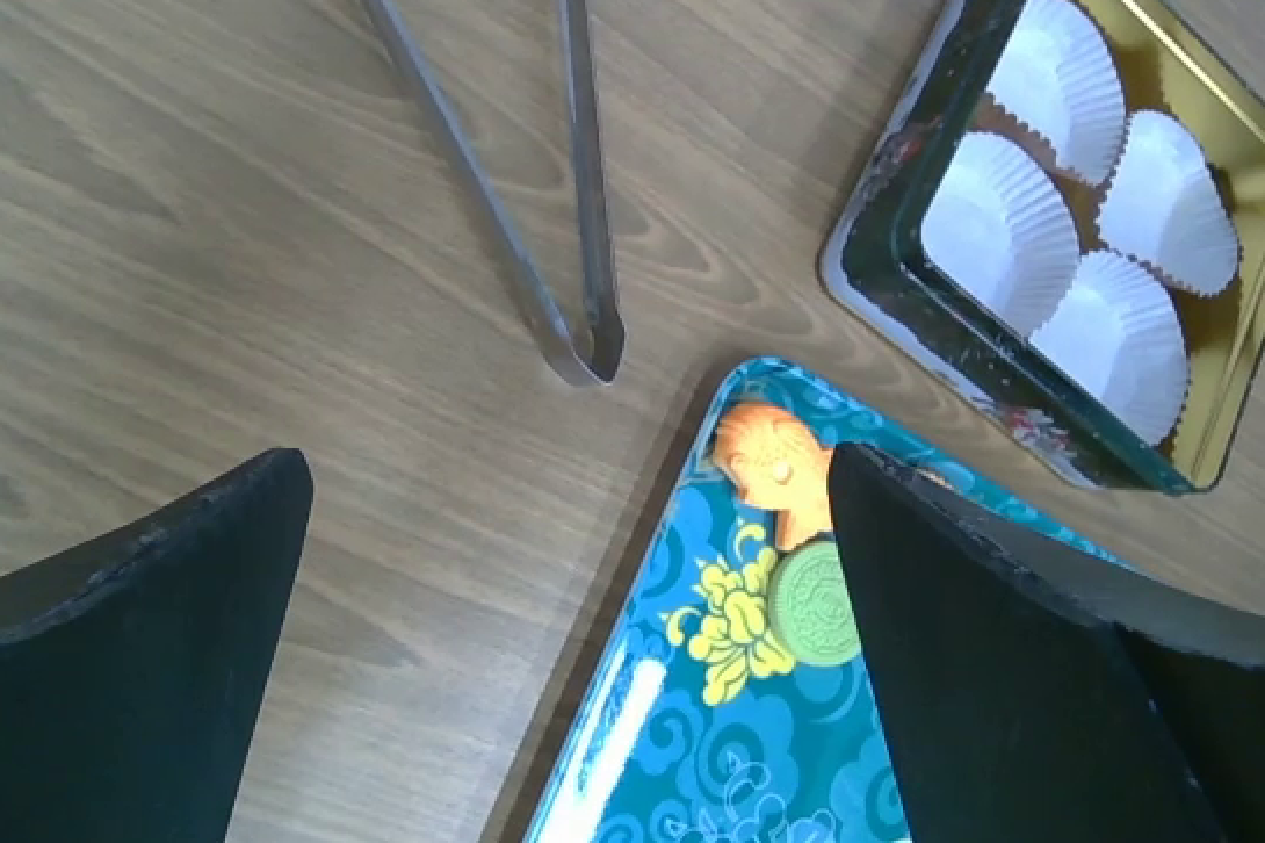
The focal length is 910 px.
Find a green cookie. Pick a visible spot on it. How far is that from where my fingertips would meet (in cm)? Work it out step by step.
Where the fingertips would meet: at (565, 470), depth ≈ 14.9 cm
Green cookie: at (808, 597), depth ≈ 32.5 cm
Forward = object depth - fingertip depth = 32.5 - 14.9 = 17.6 cm
Right of the fingertips ≈ 8.5 cm
Down from the fingertips ≈ 6.7 cm
Distance = sqrt(forward^2 + right^2 + down^2) = sqrt(17.6^2 + 8.5^2 + 6.7^2) = 20.7 cm
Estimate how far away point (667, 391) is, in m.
0.327
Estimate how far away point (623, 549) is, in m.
0.315
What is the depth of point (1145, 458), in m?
0.341
